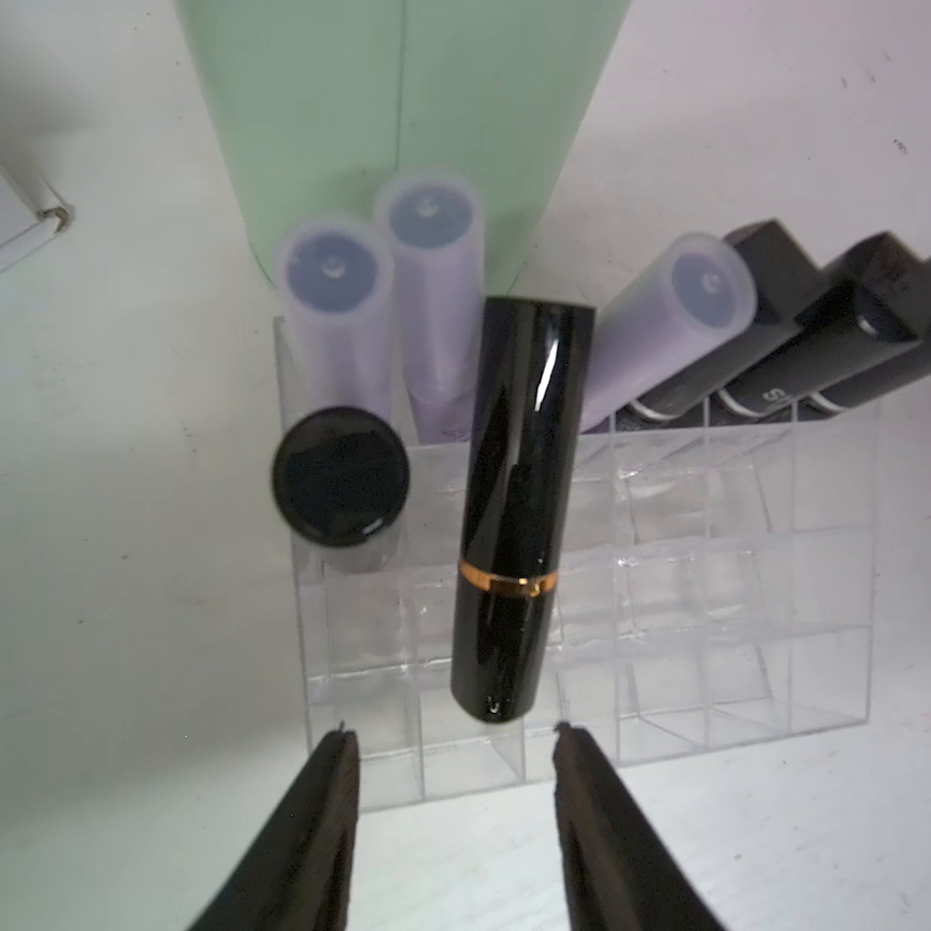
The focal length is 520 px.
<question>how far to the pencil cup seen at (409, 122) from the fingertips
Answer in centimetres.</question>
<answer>10.5 cm</answer>
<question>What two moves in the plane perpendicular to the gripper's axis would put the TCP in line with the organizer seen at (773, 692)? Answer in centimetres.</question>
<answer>10.5 cm right, 5.6 cm down</answer>
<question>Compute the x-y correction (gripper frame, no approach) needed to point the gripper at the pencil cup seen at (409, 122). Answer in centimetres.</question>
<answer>0.9 cm left, 9.6 cm up</answer>
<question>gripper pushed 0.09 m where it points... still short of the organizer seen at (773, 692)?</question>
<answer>Nope</answer>
